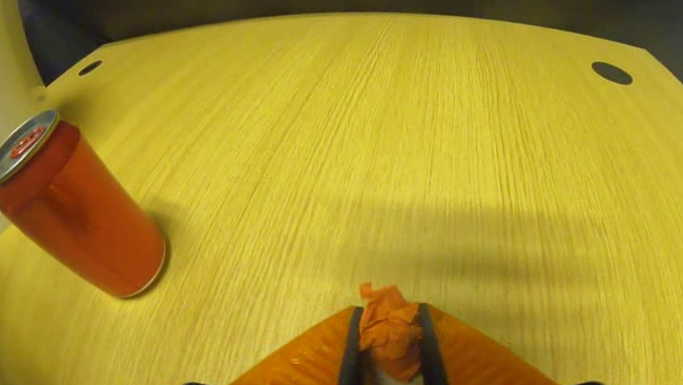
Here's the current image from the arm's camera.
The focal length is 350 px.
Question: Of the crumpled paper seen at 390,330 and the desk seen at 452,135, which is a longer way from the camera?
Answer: desk

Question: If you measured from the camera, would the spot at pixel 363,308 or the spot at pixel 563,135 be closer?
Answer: spot at pixel 363,308

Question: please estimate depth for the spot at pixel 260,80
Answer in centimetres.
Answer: 35.2

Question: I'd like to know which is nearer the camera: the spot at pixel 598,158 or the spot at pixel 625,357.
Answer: spot at pixel 625,357

